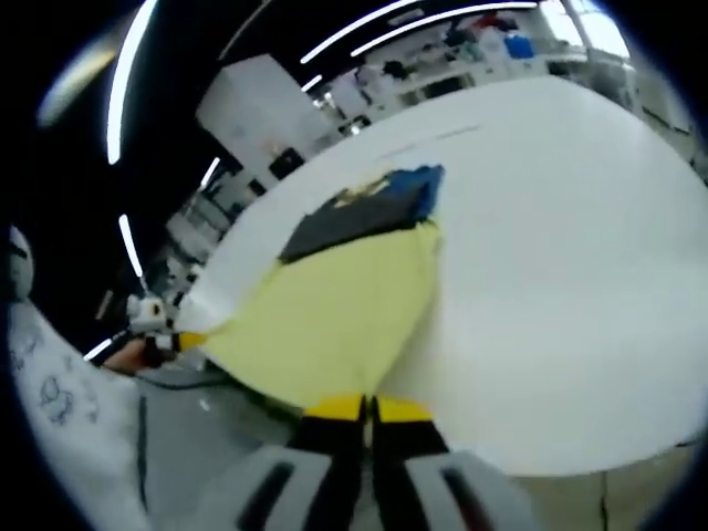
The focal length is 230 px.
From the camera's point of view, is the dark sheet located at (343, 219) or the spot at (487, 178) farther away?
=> dark sheet located at (343, 219)
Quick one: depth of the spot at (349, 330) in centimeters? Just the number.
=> 20.7
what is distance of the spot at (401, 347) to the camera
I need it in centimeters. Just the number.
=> 18.9
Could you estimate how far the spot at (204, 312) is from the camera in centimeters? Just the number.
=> 70.4
